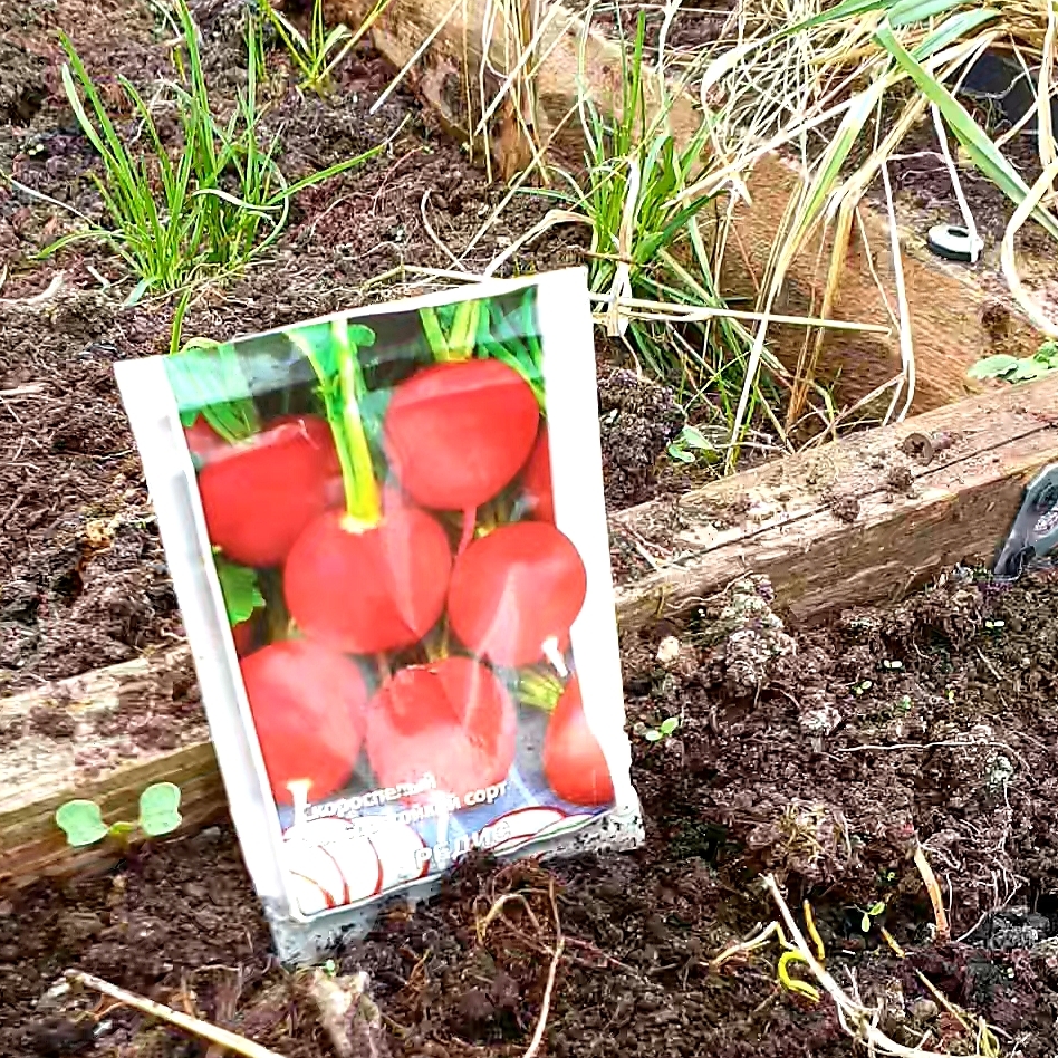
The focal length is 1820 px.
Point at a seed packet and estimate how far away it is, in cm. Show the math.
Pixel: (397, 587)
Edge pixels: (373, 308), (416, 892)
Size in pixels = √((416 - 373)² + (892 - 308)²) = 586 px
Actual size ≈ 12.6 cm
Distance from the camera = focal length · actual size / size in pixels = 1820 · 12.6 / 586 = 39.1 cm
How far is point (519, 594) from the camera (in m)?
0.40
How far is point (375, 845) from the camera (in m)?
0.40
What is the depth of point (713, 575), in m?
0.46
